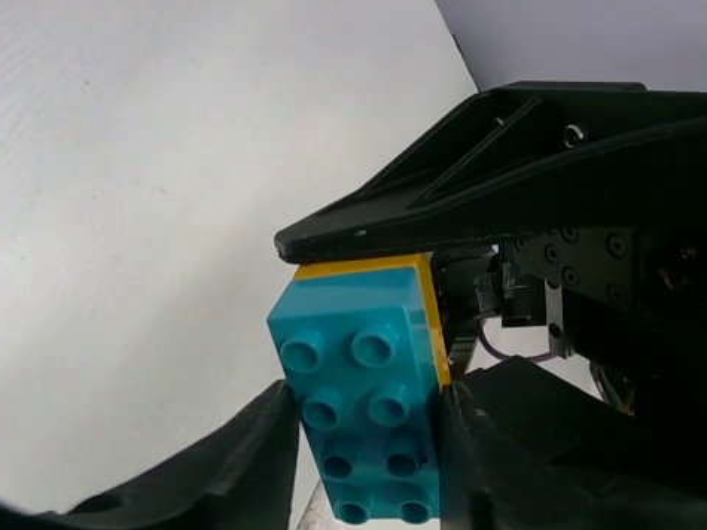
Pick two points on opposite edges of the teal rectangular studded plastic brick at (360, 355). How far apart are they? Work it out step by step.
Actual size ~ 6.5 cm
Opposite edges: (343, 263), (390, 517)
Size in the image = sqrt((390 - 343)**2 + (517 - 263)**2) = 258 px
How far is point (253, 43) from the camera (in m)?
0.41
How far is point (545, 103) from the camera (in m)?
0.15
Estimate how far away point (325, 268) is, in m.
0.14
